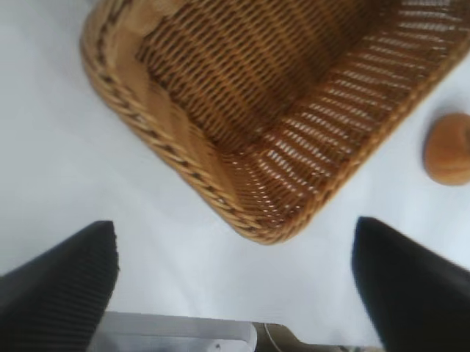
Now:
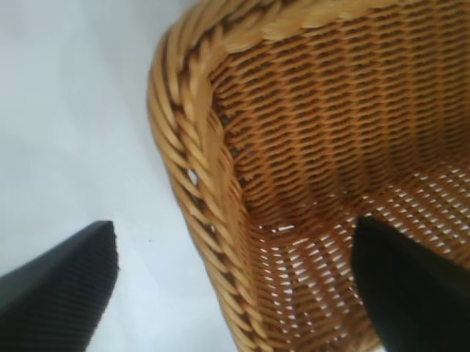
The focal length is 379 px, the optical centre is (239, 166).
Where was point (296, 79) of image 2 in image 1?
[202, 34]
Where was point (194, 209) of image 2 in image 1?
[147, 138]
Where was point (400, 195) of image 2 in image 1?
[325, 91]
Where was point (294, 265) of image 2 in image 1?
[263, 169]
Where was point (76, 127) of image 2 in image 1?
[65, 131]
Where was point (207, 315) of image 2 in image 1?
[223, 236]
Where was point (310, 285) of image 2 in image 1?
[277, 177]
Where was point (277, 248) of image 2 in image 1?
[248, 164]
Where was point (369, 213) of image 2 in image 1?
[304, 113]
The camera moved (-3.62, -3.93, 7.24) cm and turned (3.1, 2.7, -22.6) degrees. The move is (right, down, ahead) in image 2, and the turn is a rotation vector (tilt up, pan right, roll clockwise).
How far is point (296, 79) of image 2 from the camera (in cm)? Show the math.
Same point in image 1: (202, 34)
Lens distortion: small
Corrected for the turn = (202, 34) rotated by (-3.1, -2.7, 22.6) degrees = (234, 48)
Parallax in x = 234 - 296 = -62 px
Pixels from centre = 234 - 239 = -5 px
Depth = (focal length * move right - pixels from centre * move ahead) / parallax = (379 * (-3.62) - (-5) * 7.24) / (-62) = (-1371.98 - (-36.2)) / (-62) = -1335.78 / (-62) = 21.5 cm
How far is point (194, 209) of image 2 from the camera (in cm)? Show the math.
Same point in image 1: (147, 138)
Lens distortion: small
Corrected for the turn = (147, 138) rotated by (-3.1, -2.7, 22.6) degrees = (143, 121)
Parallax in y = 121 - 209 = -88 px
Pixels from centre = 121 - 166 = -45 px
Depth = (focal length * move down - pixels from centre * move ahead) / parallax = (379 * (-3.93) - (-45) * 7.24) / (-88) = (-1489.47 - (-325.8)) / (-88) = -1163.67 / (-88) = 13.2 cm
